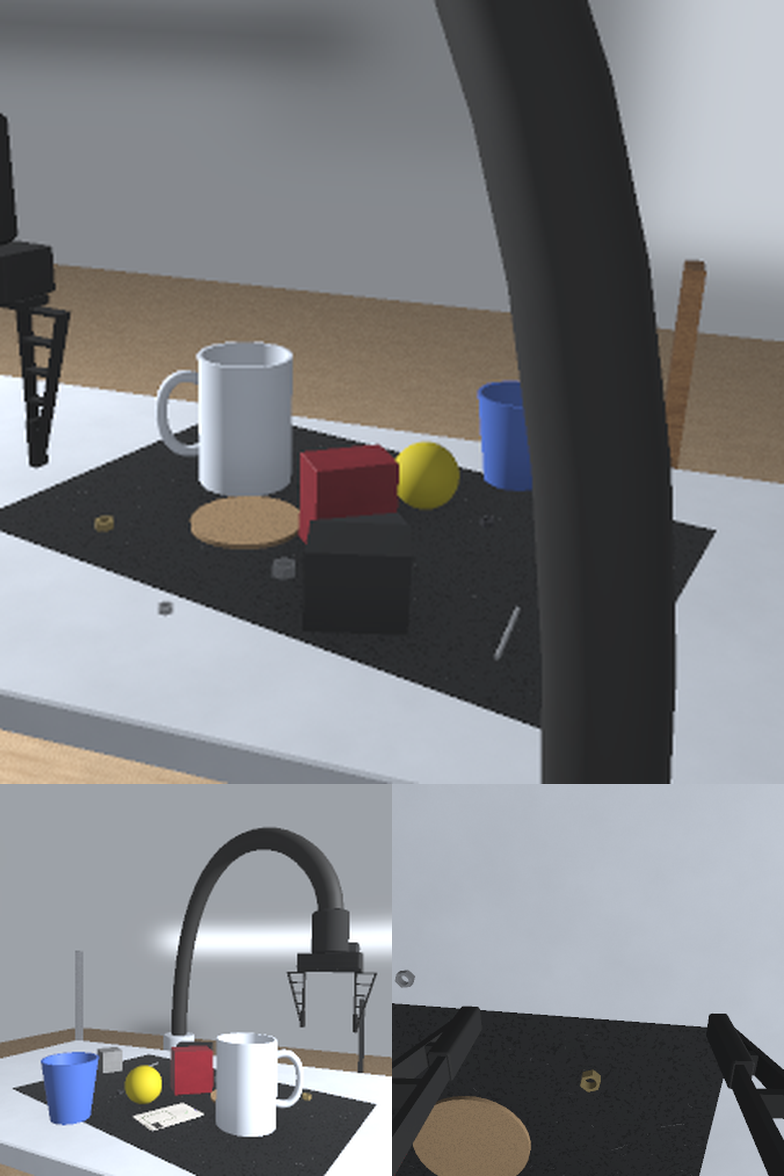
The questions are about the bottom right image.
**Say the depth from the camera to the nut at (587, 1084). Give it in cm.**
28.8

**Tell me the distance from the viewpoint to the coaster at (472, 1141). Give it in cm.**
31.4

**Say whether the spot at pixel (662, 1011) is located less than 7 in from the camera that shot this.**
no

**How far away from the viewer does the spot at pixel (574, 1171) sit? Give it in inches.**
12.9

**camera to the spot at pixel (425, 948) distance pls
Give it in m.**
0.256

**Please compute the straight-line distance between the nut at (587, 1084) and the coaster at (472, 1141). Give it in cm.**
10.3

